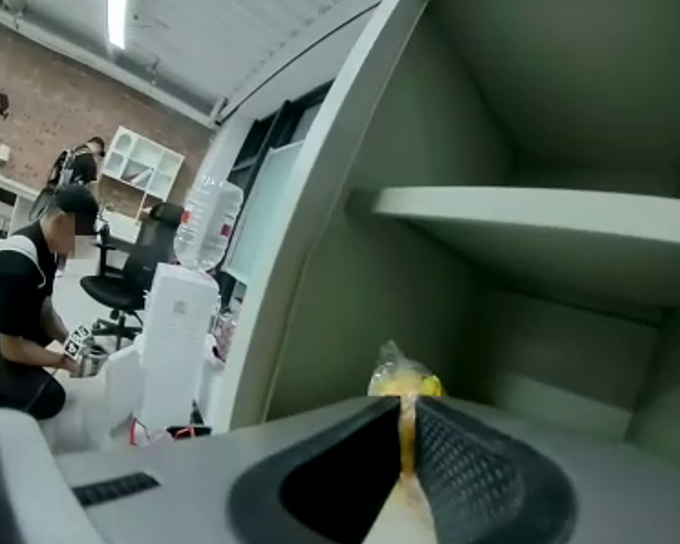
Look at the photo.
- Find the depth of point (651,187).
- Roughly 0.24 m.
- Camera distance of point (651,143)?
- Roughly 0.20 m from the viewpoint.
- Please tell me the depth of point (251,165) as seen from the camera.
- It's roughly 2.86 m from the lens.
- Point (234,148) is how far from the camera?
- That's 3.33 m.
- i need the depth for point (298,22)
- It's about 1.83 m away.
